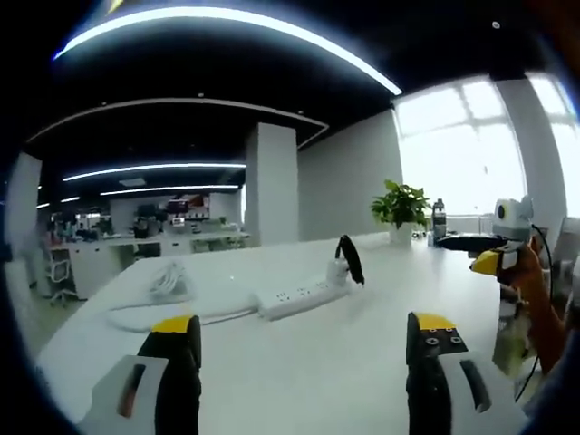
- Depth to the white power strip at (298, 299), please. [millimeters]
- approximately 330 millimeters
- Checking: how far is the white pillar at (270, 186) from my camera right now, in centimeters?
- approximately 295.8 centimeters
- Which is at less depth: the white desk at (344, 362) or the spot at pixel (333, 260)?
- the white desk at (344, 362)
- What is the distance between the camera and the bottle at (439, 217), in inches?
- approximately 30.1 inches
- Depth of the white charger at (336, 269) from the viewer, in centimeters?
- approximately 38.5 centimeters
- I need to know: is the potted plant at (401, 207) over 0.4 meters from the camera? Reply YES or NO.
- YES
